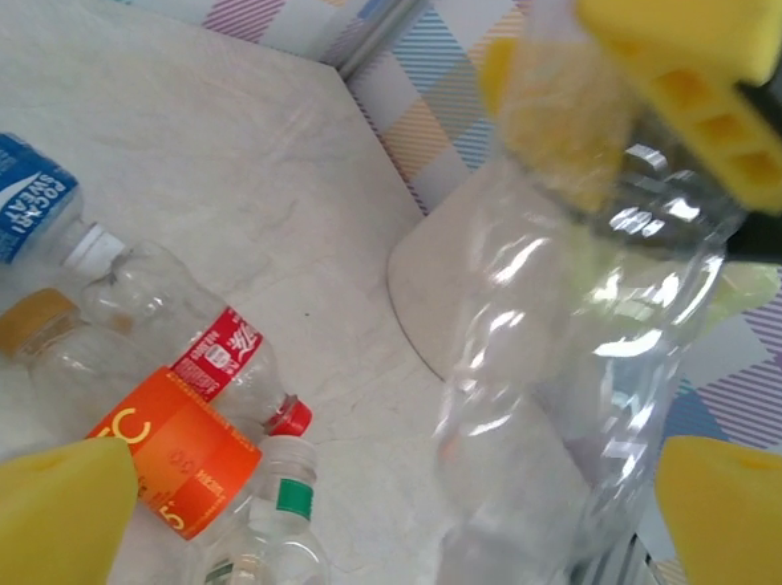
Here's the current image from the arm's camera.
<question>State whether the orange-label bottle near 173,459 lies to the right or left of the blue-label bottle near 20,207 as seen in the image.
(A) right
(B) left</question>
<answer>(A)</answer>
<question>Would the gripper need to travel left to come in line with the red-label bottle near 225,354, which stays still?
(A) Yes
(B) No</question>
<answer>(A)</answer>
<question>With respect to the picture, does the blue-label bottle near 20,207 head down or up to reach the red-label bottle near 225,354?
(A) down
(B) up</question>
<answer>(A)</answer>
<question>Down or up in the picture: which way must the red-label bottle near 225,354 go to end up at the orange-label bottle near 173,459?
(A) up
(B) down</question>
<answer>(B)</answer>
